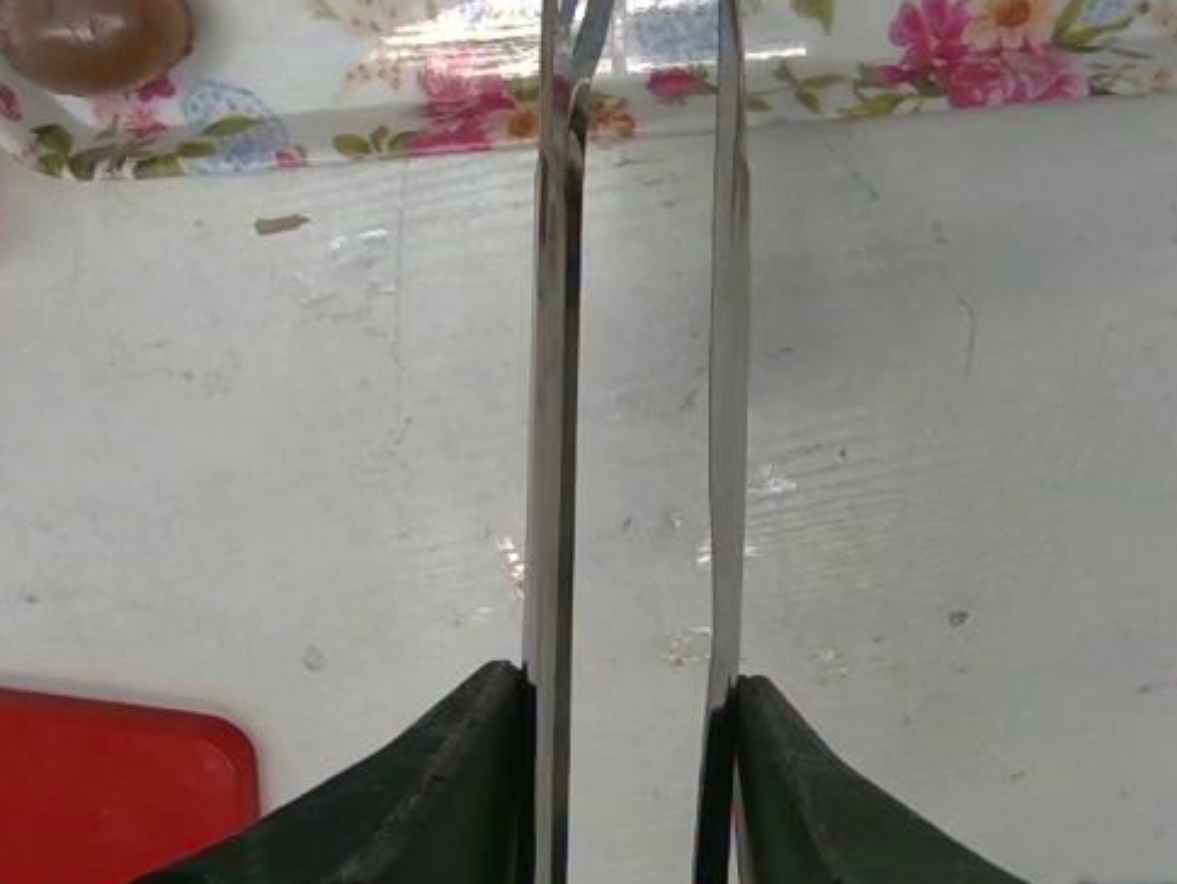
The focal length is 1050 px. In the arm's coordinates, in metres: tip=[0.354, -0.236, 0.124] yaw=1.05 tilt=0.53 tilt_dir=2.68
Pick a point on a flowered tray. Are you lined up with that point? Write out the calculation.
Flowered tray: pixel (345, 69)
Spot straight below the gripper: (665, 484)
Gap right in the image ≈ -0.068 m
Gap up in the image ≈ 0.092 m
Image right, in the arm's axes = (cos(yaw), sin(yaw)) = (cos(1.05), sin(1.05)) = (0.498, 0.867)
Image up, in the arm's axes = (-sin(yaw), cos(yaw)) = (-0.867, 0.498)
Move = gap right × image right + gap up × image up = -0.068 × (0.498, 0.867) + 0.092 × (-0.867, 0.498) = (-0.114, -0.013) m
New position = tip + move = (0.354, -0.236) + (-0.114, -0.013) = (0.240, -0.249) m
Distance to move = √((-0.114)² + (-0.013)²) = 0.115 m
Lined up (within 0.02 m)? 0.115 ≥ 0.02, so no
